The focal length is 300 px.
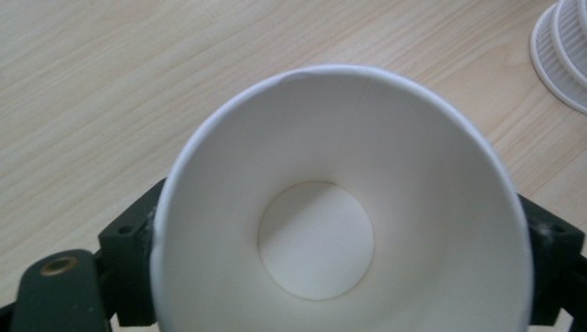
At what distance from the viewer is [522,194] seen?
155 mm

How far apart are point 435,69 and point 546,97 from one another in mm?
62

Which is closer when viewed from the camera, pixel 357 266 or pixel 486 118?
pixel 357 266

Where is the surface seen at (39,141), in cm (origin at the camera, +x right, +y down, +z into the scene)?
(-14.1, -1.4, 16.5)

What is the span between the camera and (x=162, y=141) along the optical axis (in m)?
0.164

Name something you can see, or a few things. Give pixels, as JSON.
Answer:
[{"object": "cup", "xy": [332, 208]}]

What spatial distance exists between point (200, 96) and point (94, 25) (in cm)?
8.2

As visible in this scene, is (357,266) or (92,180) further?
(92,180)

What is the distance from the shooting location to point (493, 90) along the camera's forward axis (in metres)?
0.169

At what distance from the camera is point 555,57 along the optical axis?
0.157 metres

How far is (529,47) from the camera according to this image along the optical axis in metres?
0.174

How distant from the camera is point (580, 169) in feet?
0.516

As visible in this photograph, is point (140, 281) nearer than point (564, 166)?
Yes

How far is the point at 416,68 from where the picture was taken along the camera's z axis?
0.172m

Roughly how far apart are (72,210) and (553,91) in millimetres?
268

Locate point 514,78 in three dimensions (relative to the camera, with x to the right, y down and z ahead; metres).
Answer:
(0.126, -0.050, 0.170)

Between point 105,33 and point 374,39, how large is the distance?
0.527 ft

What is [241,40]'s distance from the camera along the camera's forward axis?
178 mm
